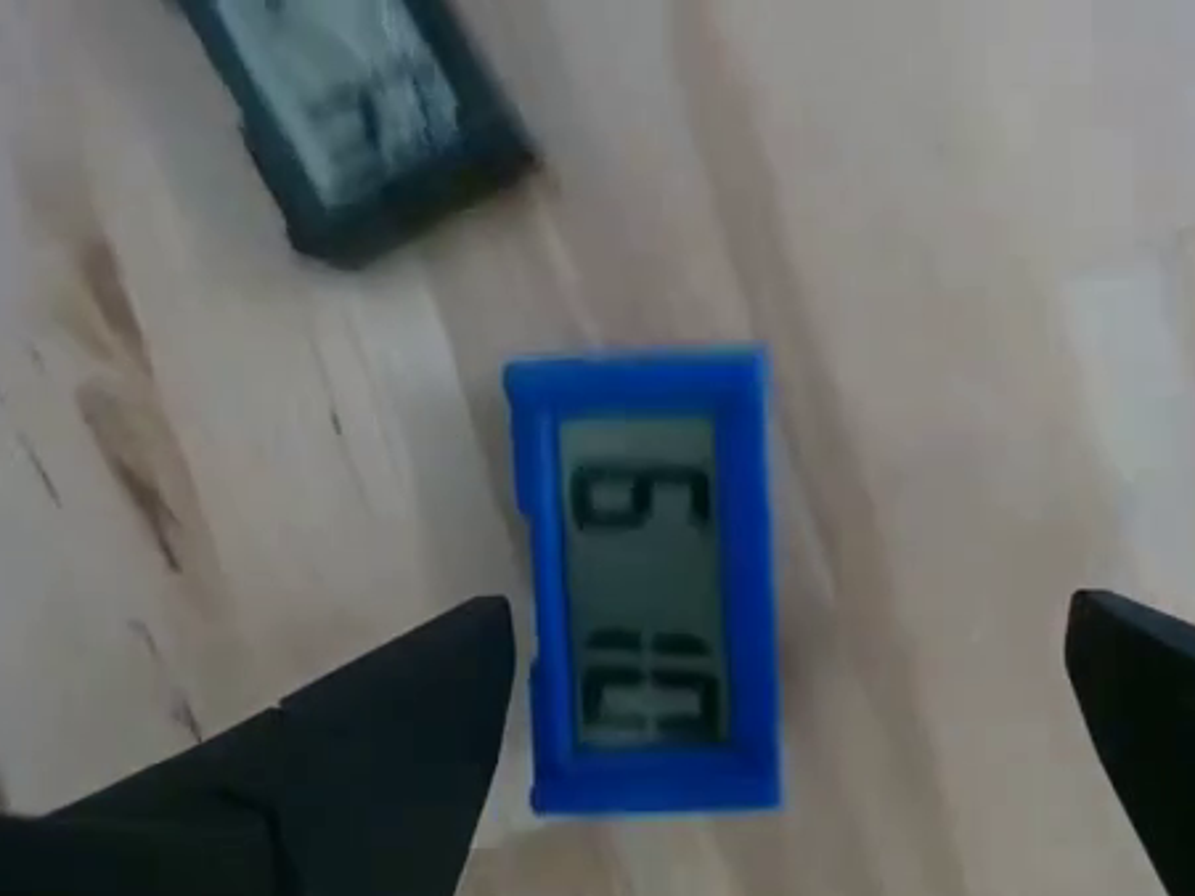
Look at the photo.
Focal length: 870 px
* **grip width for the grey display at <645, 584> (cm):** 2
* **the grey display at <645, 584> distance to camera (cm):** 12
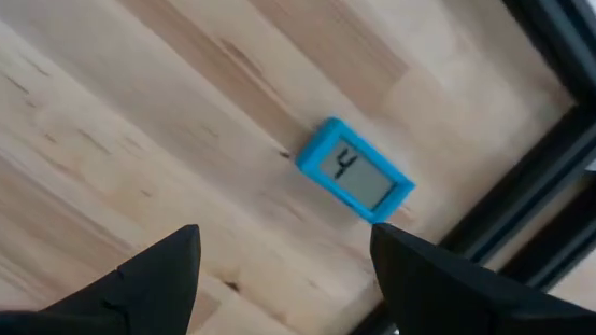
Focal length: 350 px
* **the black frame rail at <543, 193> distance to camera (cm):** 21
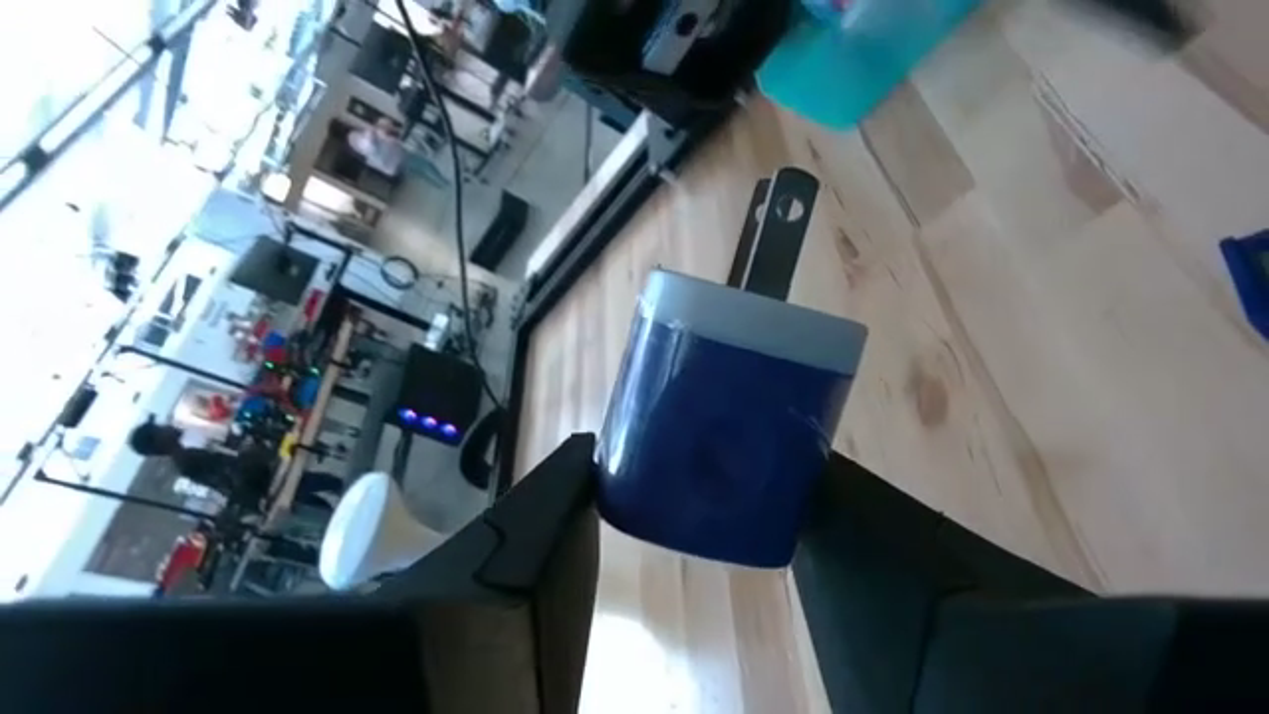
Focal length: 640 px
* **the pale grey cap at <754, 320> distance to camera (cm):** 8
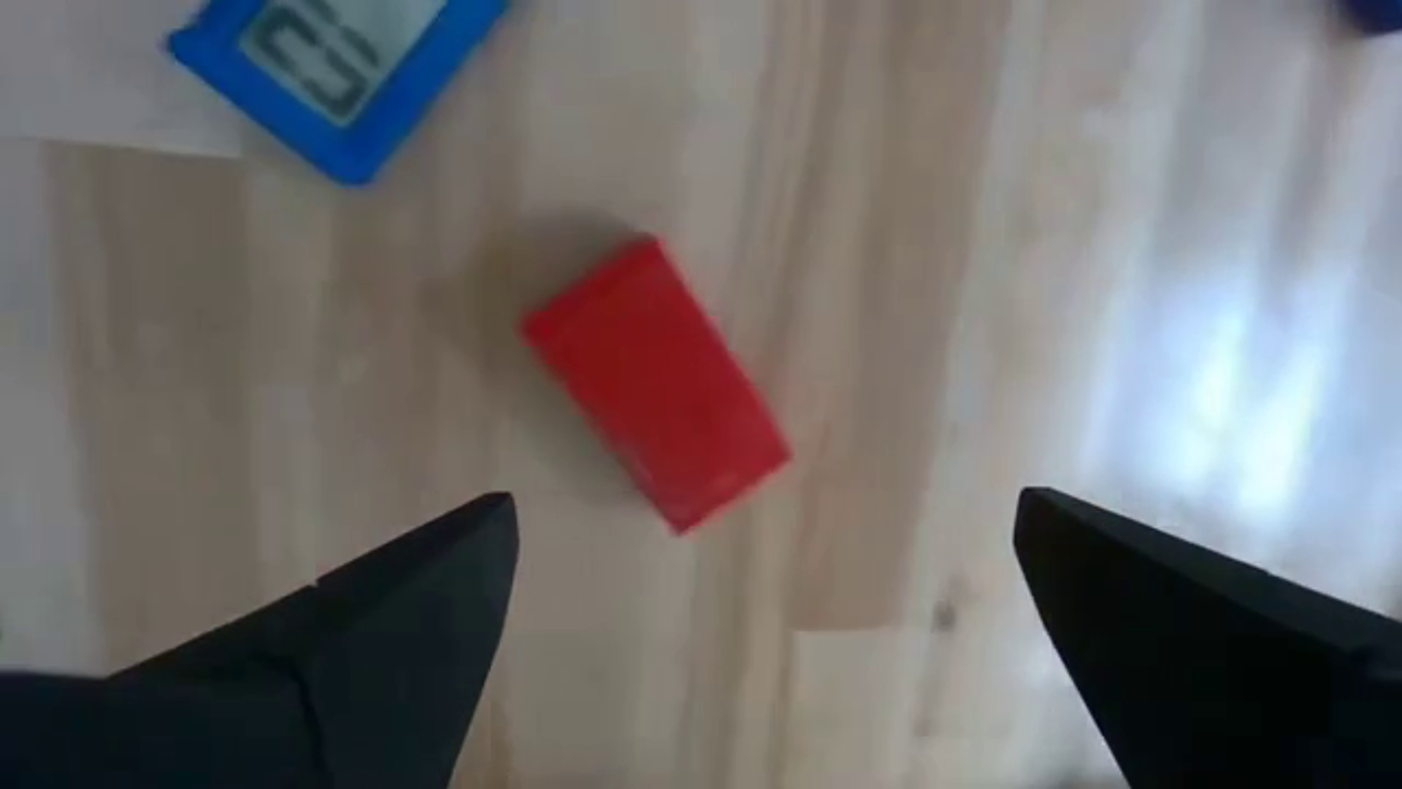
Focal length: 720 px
* **the red block at <656, 384> distance to camera (cm):** 15
